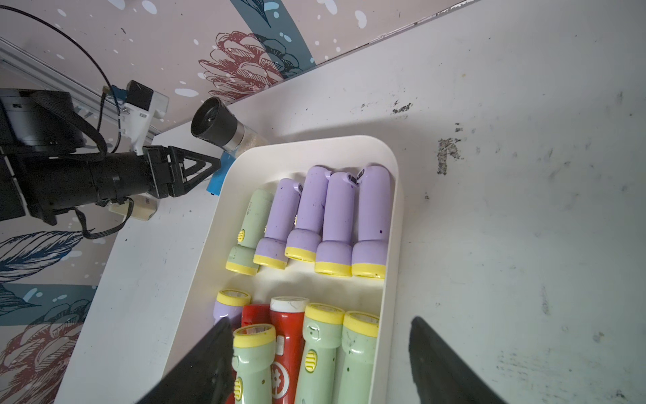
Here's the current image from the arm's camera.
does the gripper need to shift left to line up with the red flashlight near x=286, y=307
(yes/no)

Yes

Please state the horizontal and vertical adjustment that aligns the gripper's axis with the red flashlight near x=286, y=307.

Go 0.041 m to the left and 0.129 m down.

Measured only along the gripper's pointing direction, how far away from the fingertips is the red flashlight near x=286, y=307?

0.116 m in the pointing direction.

